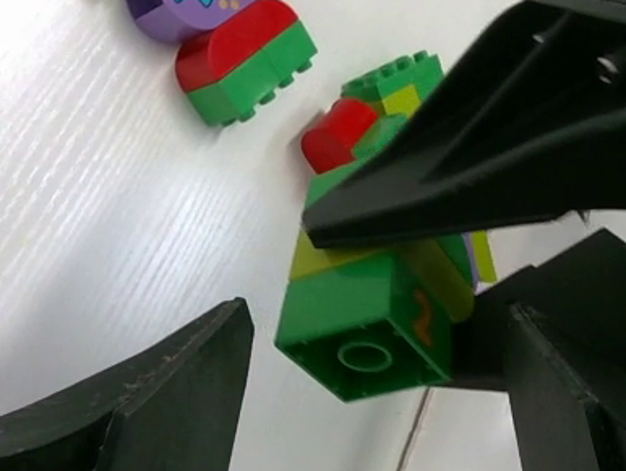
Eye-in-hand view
The estimated depth of pixel column 568, row 72 from the camera is 13.5 centimeters.
Comparing how far pixel column 610, row 62 and pixel column 295, row 213 are from the camera, the farther is pixel column 295, row 213.
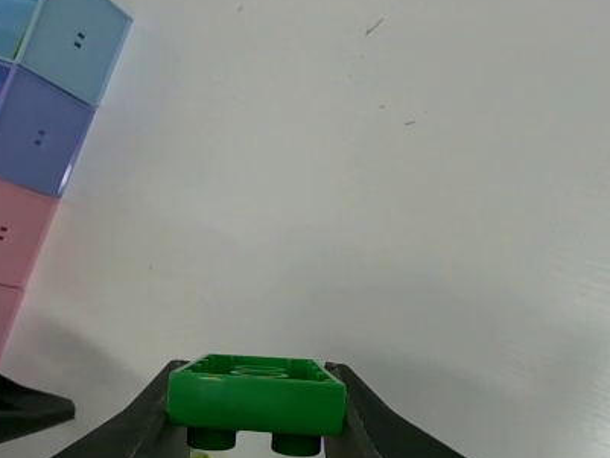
The estimated depth of pixel column 236, row 332 from the camera is 36.5 centimeters.
Comparing how far pixel column 228, row 210 and pixel column 295, row 445 are from the camera, the farther is pixel column 228, row 210.
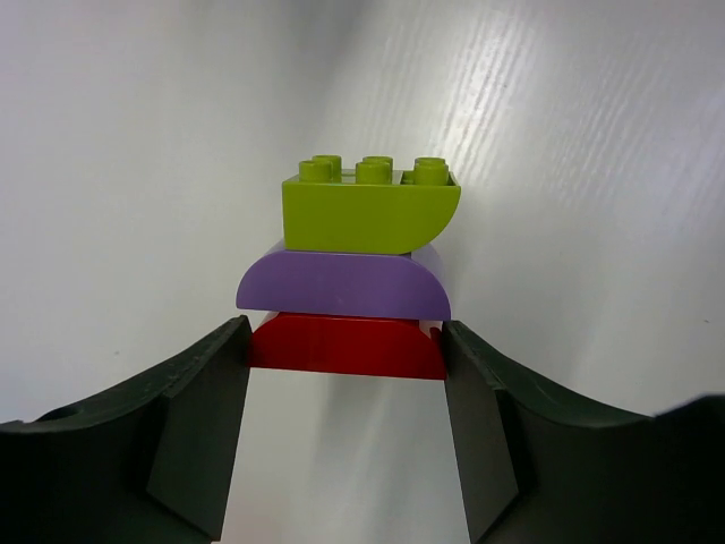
The estimated depth of pixel column 452, row 100 from the camera is 21.5 centimeters.
Comparing how far pixel column 333, row 313 and pixel column 273, row 161 are from the camera, the farther is pixel column 273, row 161.
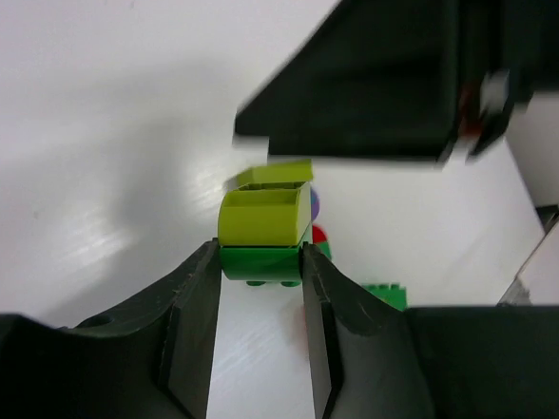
The estimated depth of pixel column 49, row 273 from the camera is 25.1 centimeters.
Comparing how far pixel column 137, row 271 and pixel column 54, row 366 are from the camera, the farther is pixel column 137, row 271.
